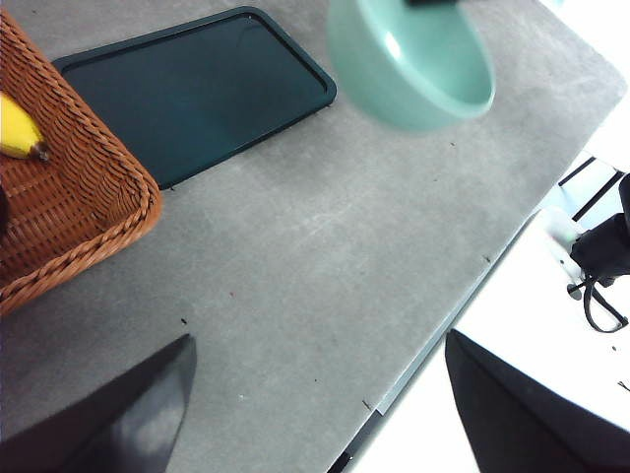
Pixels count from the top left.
Find the gripper-frame vertical offset from the pointing axis to the teal bowl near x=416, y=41.
=> up: 9 cm
Which one's closer to my fingers, the basket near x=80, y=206 or the dark tray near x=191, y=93?
=> the basket
can u tell if the teal bowl is left or right of gripper
=> right
If we only count the gripper's forward direction, how far is the teal bowl from the fingertips?
=> 31 cm
